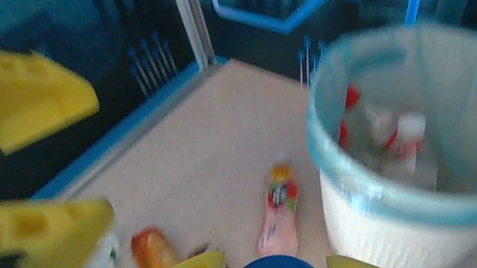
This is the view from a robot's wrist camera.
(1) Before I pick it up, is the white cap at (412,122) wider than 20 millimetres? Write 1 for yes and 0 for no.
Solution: 1
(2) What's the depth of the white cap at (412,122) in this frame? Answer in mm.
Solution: The white cap at (412,122) sits about 402 millimetres away.
